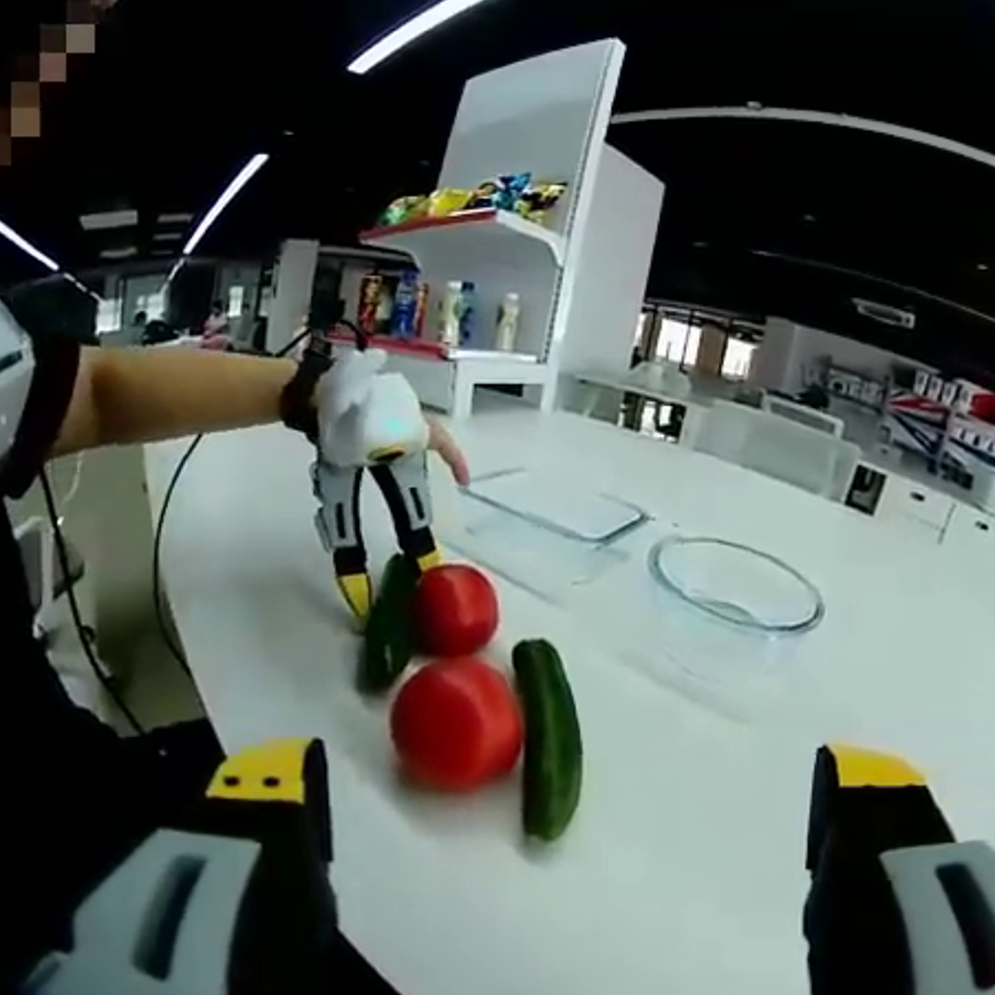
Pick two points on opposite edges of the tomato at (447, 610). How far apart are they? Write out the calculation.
Real size ≈ 6.2 cm
Edges: (418, 610), (499, 610)
Size in the image = 499 - 418 = 81 px
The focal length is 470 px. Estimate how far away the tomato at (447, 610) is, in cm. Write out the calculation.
Distance from the camera = focal length · real size / size in the image = 470 · 6.2 / 81 = 36.0 cm
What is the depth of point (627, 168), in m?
2.702
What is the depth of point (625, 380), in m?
2.893
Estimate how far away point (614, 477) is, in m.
0.854
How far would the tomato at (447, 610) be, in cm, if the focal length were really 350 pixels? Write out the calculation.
Distance from the camera = focal length · real size / size in the image = 350 · 6.2 / 81 = 26.8 cm
